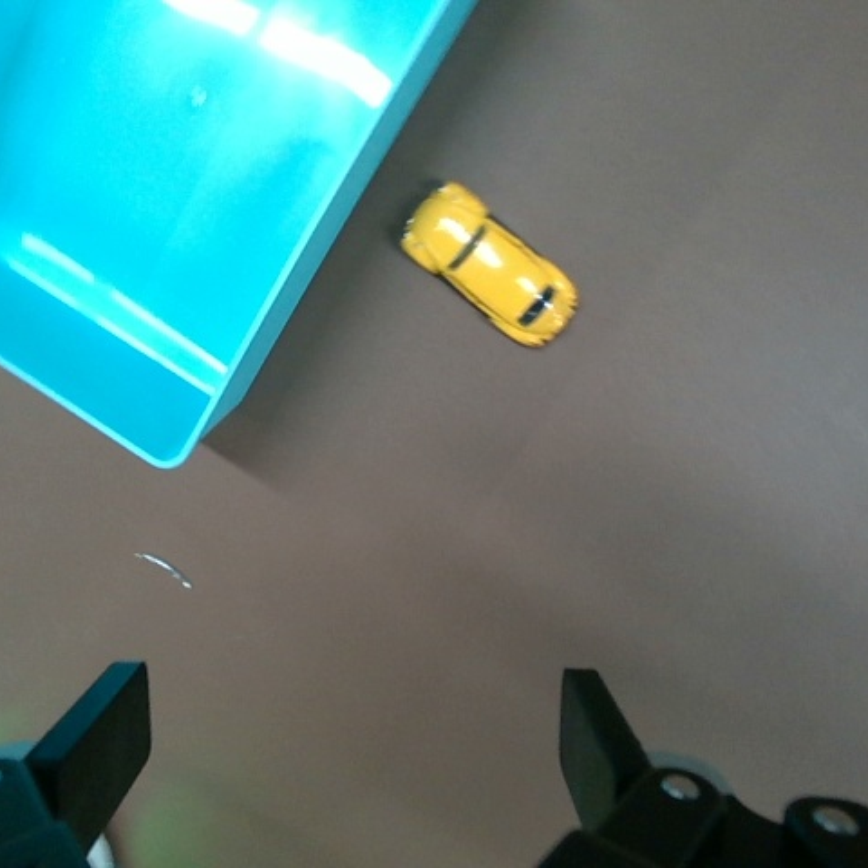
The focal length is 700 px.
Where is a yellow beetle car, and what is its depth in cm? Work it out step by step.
Pixel: (452, 235)
Endpoints: (420, 207), (563, 326)
Apparent size = √((563 - 420)² + (326 - 207)²) = 186 px
Physical size ≈ 10.4 cm
Distance = focal length × physical size / apparent size = 700 × 10.4 / 186 = 39.1 cm
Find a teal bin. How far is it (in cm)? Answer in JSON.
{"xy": [107, 188], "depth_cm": 42.5}
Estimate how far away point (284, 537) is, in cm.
47.0
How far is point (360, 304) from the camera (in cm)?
42.6
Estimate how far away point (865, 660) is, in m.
0.447
